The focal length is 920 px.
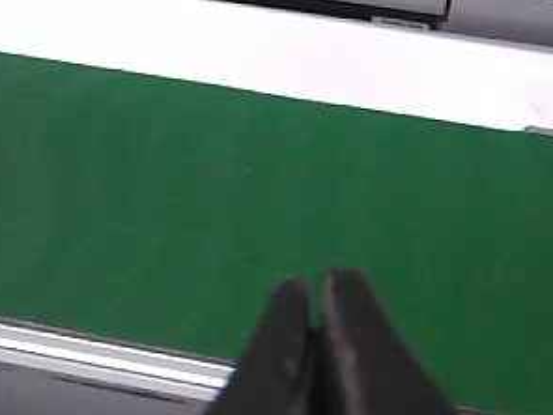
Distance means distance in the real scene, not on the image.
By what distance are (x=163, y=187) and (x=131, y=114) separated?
0.169 feet

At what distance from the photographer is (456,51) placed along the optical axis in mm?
576

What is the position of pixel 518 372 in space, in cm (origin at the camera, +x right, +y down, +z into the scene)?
(8.2, 5.5, 31.8)

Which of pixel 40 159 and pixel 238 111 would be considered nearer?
pixel 40 159

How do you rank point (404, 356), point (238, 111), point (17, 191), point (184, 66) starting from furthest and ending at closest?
point (184, 66)
point (238, 111)
point (17, 191)
point (404, 356)

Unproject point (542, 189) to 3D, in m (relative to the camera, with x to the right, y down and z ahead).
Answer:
(0.112, -0.007, 0.384)

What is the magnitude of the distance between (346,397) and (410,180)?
305 mm

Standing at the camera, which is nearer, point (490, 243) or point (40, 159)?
point (490, 243)

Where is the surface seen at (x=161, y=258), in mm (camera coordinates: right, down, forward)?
(-43, 19, 351)

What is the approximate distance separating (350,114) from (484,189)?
0.07m

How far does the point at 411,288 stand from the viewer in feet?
1.13

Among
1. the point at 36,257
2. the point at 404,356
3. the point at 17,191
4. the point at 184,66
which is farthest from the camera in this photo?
the point at 184,66

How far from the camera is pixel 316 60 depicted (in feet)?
1.85

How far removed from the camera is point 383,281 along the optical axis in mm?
347

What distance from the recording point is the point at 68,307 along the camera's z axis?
334 millimetres

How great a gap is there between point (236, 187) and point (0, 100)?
12.1 centimetres

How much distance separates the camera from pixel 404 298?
0.34 meters

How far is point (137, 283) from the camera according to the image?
343 millimetres

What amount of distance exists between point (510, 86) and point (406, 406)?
1.622 ft

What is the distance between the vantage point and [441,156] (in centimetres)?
39.7

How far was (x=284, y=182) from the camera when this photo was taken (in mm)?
384

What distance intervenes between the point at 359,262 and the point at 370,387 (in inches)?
10.51
